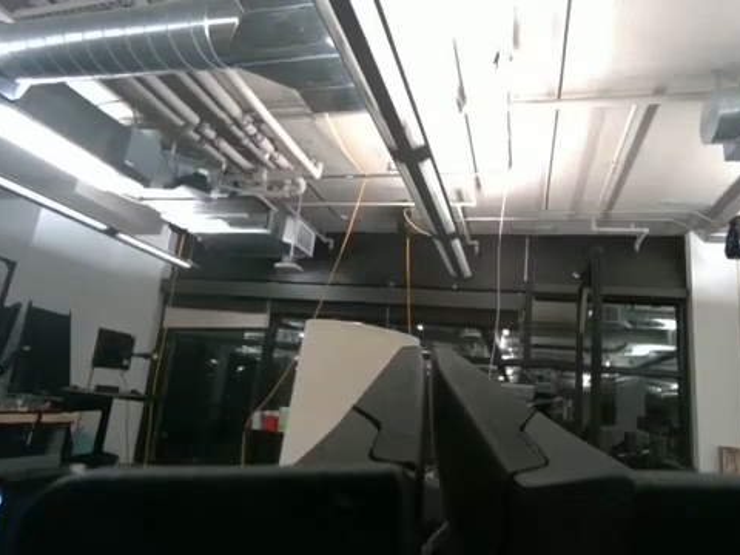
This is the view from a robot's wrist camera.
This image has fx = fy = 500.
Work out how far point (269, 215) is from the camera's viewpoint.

4545 millimetres

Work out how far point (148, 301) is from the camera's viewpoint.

4950 millimetres

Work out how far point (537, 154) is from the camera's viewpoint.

3437 millimetres

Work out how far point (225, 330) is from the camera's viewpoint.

5025 millimetres

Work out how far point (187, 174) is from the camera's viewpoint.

3862 millimetres

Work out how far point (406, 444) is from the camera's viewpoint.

63 millimetres

